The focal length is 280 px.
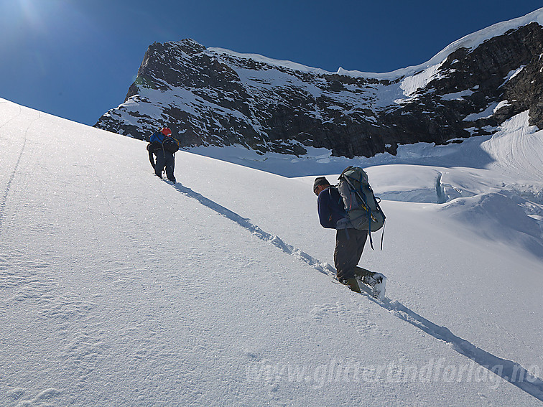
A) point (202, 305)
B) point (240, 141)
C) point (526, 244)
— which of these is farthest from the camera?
point (240, 141)

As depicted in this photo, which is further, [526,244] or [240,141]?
[240,141]

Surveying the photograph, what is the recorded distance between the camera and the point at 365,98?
70273mm

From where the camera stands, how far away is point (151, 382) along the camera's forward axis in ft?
3.84

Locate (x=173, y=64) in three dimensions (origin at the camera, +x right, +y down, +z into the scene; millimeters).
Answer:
(-25559, -36082, 71702)

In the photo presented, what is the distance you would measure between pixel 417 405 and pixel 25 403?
1.69 metres

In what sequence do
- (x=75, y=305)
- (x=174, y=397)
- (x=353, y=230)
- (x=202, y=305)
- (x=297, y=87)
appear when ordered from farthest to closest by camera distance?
(x=297, y=87) > (x=353, y=230) > (x=202, y=305) > (x=75, y=305) > (x=174, y=397)

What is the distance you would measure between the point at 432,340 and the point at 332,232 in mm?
2571

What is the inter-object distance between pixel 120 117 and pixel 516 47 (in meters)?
77.4

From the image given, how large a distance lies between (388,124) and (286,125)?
70.9 feet

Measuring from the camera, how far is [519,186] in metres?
22.6

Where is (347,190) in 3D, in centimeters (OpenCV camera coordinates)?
(74, -13, 279)

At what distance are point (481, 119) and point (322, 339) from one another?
6583 cm

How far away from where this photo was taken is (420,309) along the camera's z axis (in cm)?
261

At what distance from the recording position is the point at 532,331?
2.63 m

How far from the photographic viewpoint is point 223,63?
76882mm

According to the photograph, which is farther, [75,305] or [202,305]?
[202,305]

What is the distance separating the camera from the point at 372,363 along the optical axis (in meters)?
1.66

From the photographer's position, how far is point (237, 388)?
1262 millimetres

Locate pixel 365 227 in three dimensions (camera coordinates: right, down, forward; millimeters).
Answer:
(901, 234, 2753)

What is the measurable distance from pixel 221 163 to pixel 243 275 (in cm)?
903

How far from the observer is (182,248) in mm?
2675
